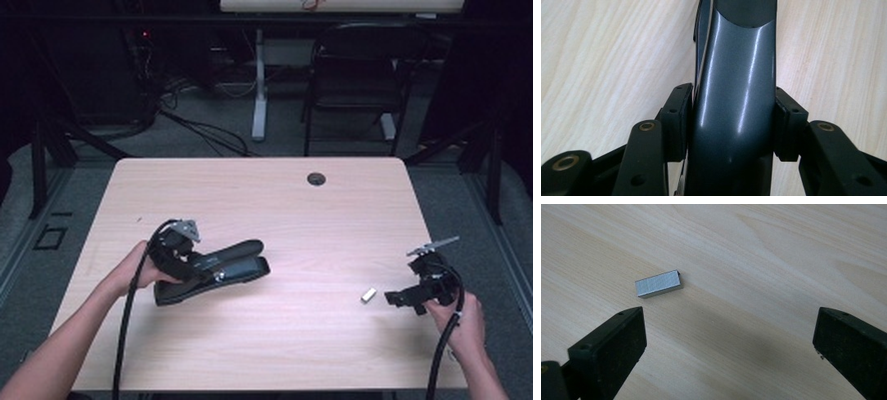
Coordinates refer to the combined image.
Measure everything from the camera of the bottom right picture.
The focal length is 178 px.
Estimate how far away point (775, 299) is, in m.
0.133
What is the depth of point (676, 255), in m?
0.144
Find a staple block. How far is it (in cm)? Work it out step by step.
Location: (658, 284)
Opposite edges: (637, 290), (680, 278)
Apparent size = √((680 - 637)² + (290 - 278)²) = 45 px
Actual size ≈ 3.4 cm
Distance from the camera = focal length · actual size / apparent size = 178 · 3.4 / 45 = 13.4 cm
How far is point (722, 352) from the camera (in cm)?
13.0
